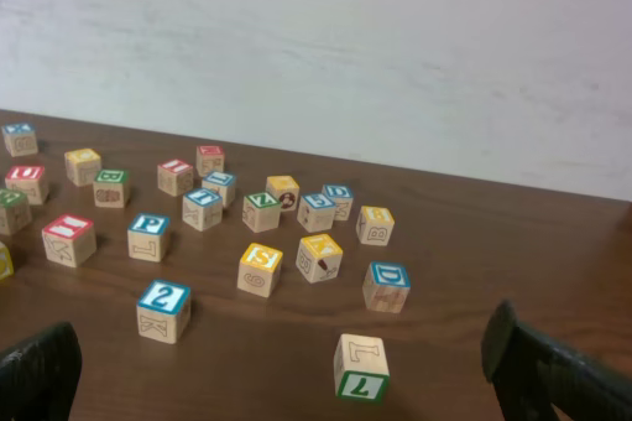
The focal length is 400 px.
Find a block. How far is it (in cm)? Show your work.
Location: (165, 301)
Opposite edges: (156, 340), (171, 282)
Size in the image = √((171 - 156)² + (340 - 282)²) = 60 px
Actual size ≈ 4.2 cm
Distance = focal length · actual size / size in the image = 400 · 4.2 / 60 = 28.0 cm
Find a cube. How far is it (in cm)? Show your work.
Location: (360, 354)
Opposite edges: (361, 336), (361, 400)
Size in the image = 400 - 336 = 64 px
Actual size ≈ 4.2 cm
Distance = focal length · actual size / size in the image = 400 · 4.2 / 64 = 26.2 cm
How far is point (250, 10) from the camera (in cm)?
52.6
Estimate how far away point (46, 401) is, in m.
0.081
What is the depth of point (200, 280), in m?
0.351
